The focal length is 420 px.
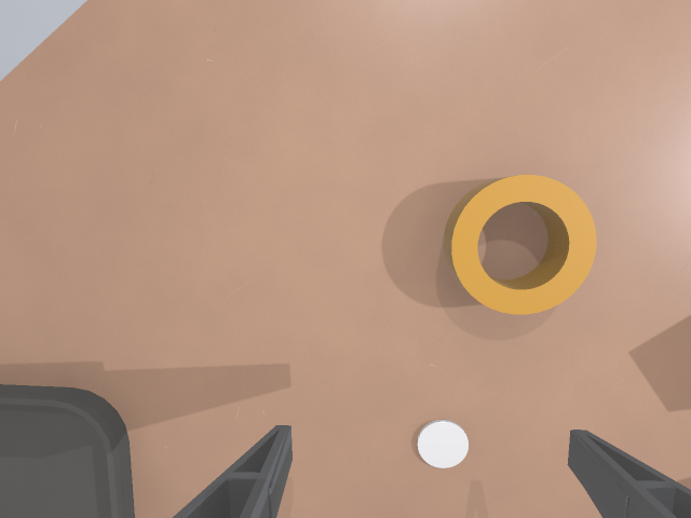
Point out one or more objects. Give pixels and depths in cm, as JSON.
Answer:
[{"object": "coin", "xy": [443, 444], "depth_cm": 18.2}]

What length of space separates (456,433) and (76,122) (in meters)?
0.208

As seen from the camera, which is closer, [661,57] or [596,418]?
[661,57]

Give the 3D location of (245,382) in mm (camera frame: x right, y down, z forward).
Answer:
(-45, 55, 187)

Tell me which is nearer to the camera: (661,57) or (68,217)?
(661,57)

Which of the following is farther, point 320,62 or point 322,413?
point 322,413

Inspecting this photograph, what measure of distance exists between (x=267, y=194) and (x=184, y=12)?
0.078 meters

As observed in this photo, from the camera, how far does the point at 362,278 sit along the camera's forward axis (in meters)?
0.176

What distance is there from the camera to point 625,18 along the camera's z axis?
0.155 meters

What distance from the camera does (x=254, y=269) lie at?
0.179m

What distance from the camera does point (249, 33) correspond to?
165 mm

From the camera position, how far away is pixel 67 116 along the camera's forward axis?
17.5 centimetres

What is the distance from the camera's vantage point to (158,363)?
18.9 cm

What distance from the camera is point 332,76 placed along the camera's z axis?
0.165 metres

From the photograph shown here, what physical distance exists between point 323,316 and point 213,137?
3.44 inches

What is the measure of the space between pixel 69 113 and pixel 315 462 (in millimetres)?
184

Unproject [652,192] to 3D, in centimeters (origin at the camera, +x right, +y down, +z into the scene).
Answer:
(11.9, -2.6, 16.3)

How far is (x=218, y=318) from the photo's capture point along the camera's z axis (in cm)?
18.4
